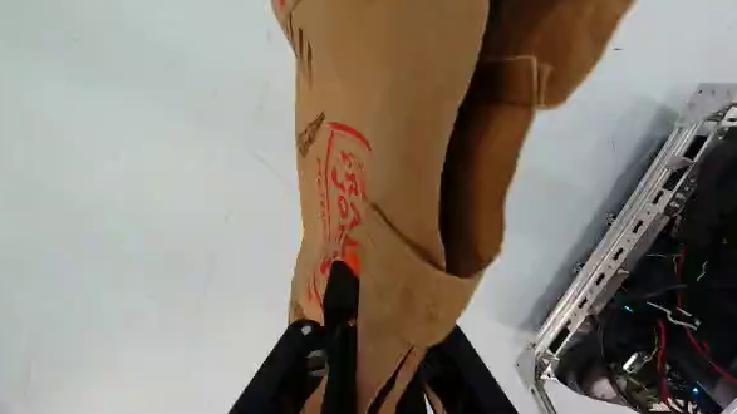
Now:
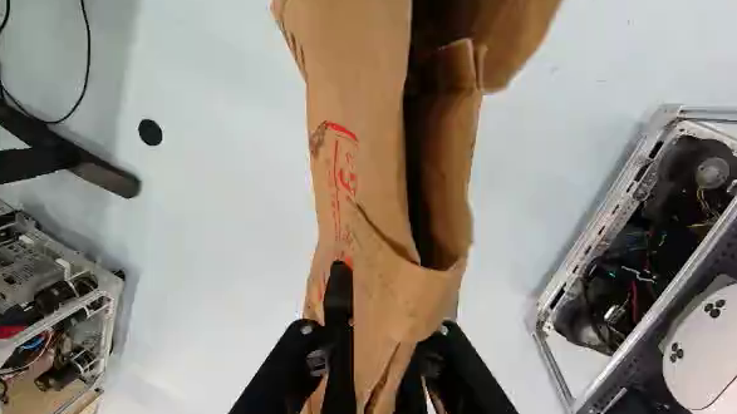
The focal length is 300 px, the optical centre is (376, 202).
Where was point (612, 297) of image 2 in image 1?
[634, 344]
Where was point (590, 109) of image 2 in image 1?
[604, 90]
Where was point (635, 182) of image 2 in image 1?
[667, 191]
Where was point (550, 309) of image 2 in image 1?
[551, 352]
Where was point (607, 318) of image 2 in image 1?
[626, 367]
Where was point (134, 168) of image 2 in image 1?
out of view
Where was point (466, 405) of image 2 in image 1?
on the gripper
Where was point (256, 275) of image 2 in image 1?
[150, 335]
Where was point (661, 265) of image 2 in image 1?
[700, 303]
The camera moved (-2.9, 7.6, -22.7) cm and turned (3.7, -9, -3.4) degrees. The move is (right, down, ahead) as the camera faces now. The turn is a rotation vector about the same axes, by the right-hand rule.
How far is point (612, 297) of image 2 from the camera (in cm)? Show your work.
Match in image 1: (634, 344)
Lens distortion: small
Without the rotation = (634, 344) rotated by (-3.7, 9, 3.4) degrees = (731, 416)
Shift in x = 731 - 612 = 119 px
Pixels from centre = 731 - 376 = 355 px
Depth = (focal length * move right - pixels from centre * move ahead) / shift = (300 * (-2.9) - 355 * (-22.7)) / 119 = (-870 - (-8058.5)) / 119 = 7188.5 / 119 = 60.4 cm
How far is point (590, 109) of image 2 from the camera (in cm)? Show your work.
Match in image 1: (604, 90)
Lens distortion: small
Without the rotation = (604, 90) rotated by (-3.7, 9, 3.4) degrees = (689, 113)
Shift in x = 689 - 590 = 99 px
Pixels from centre = 689 - 376 = 313 px
Depth = (focal length * move right - pixels from centre * move ahead) / shift = (300 * (-2.9) - 313 * (-22.7)) / 99 = (-870 - (-7105.1)) / 99 = 6235.1 / 99 = 63.0 cm
